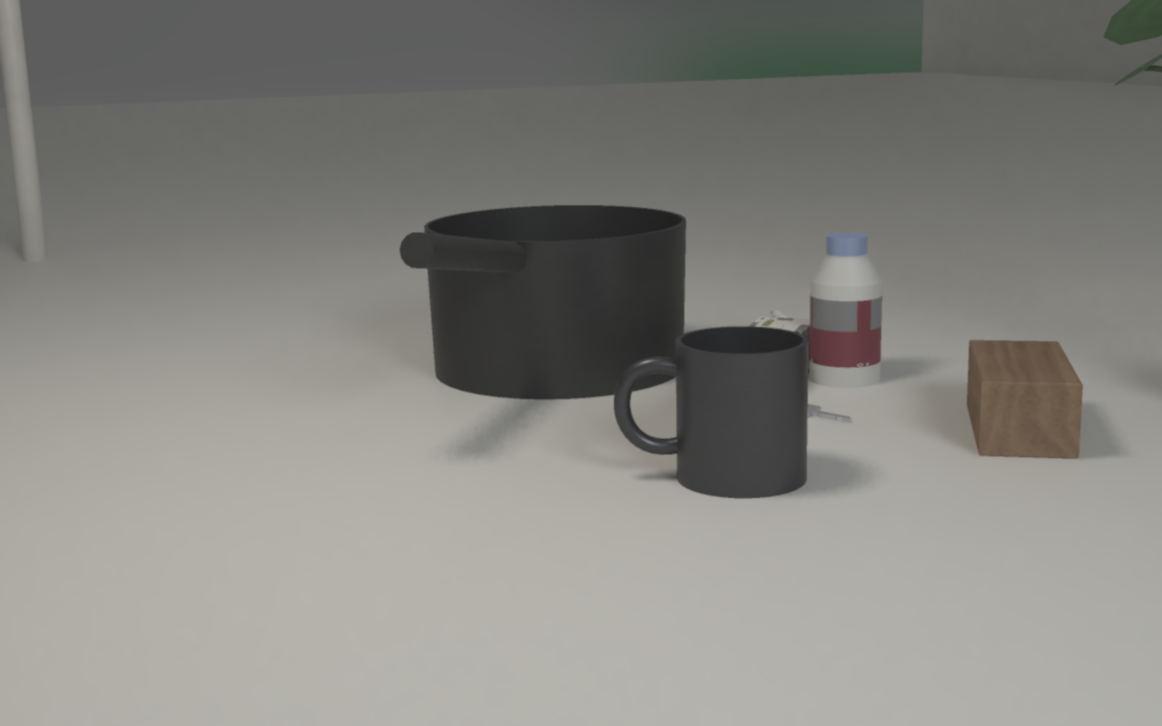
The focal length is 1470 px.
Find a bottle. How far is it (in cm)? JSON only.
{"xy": [845, 315], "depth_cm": 106.0}
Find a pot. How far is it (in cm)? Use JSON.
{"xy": [551, 297], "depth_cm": 104.0}
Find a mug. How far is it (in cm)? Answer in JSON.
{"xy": [731, 410], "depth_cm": 82.4}
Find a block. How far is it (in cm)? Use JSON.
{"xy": [1023, 399], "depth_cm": 88.9}
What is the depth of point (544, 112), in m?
4.121
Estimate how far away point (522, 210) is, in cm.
121.7
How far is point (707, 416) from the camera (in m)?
0.831
